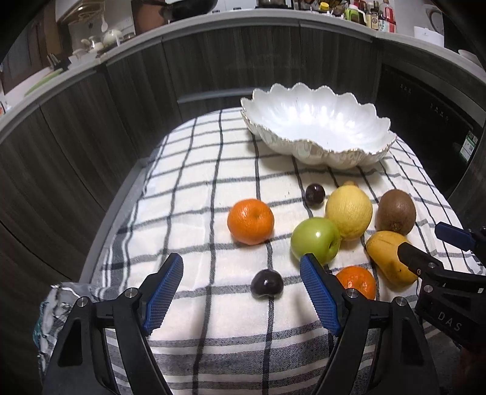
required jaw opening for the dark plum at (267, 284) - 28 millimetres.
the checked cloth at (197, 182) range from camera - 268 millimetres.
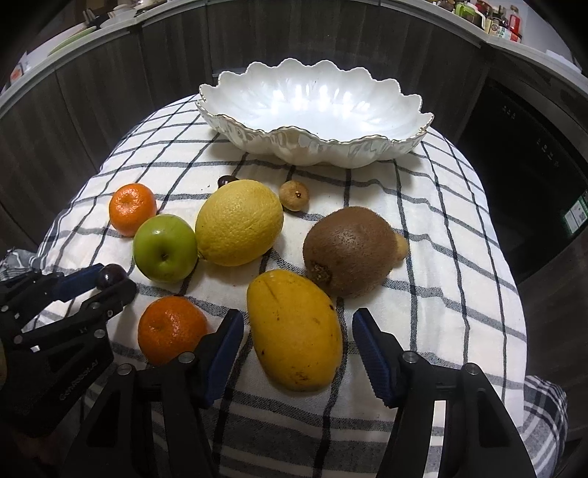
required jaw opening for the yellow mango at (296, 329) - 46 millimetres.
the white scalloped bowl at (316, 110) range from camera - 298 millimetres.
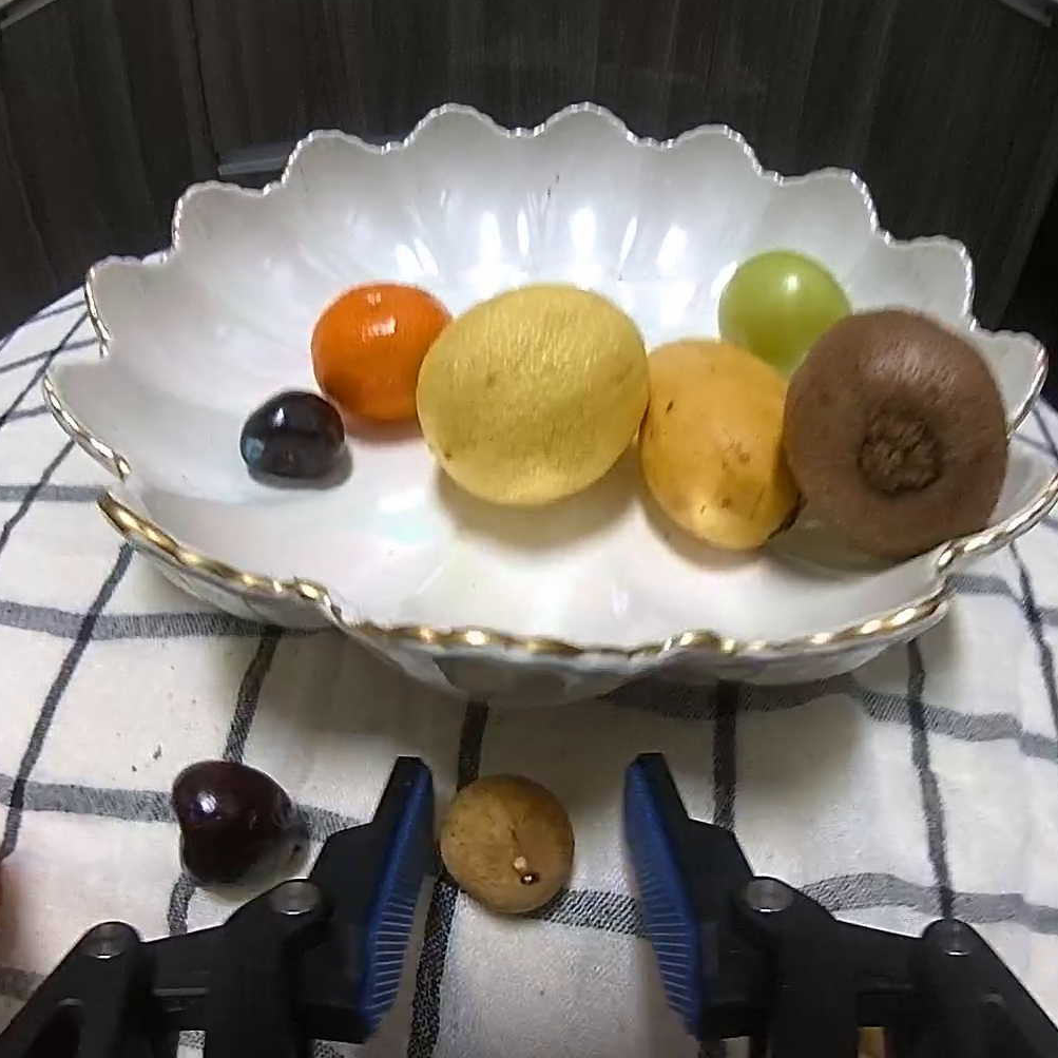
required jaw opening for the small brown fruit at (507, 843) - 25 millimetres.
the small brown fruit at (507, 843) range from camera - 110 millimetres.
